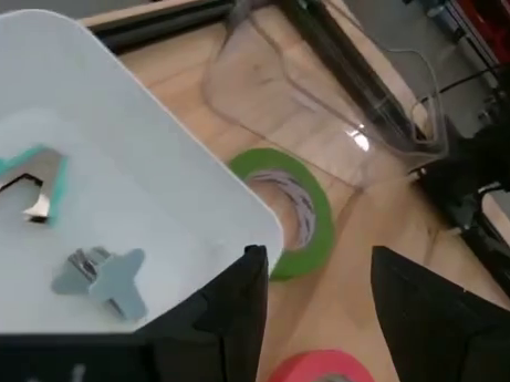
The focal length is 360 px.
**Question:** What is the vertical displacement of the teal-handled staple remover located at (41, 165) from the gripper axis in the gripper's frame? Roughly is fine.
**Answer:** up by 1 millimetre

**Question:** By how much, and which way, is the teal-handled staple remover located at (41, 165) off to the side of the gripper? Roughly is fine.
**Answer:** left by 166 millimetres

**Question:** Along the approach axis only, how far from the fingertips to the teal-handled staple remover located at (41, 165)? Roughly is fine.
**Answer:** 120 millimetres

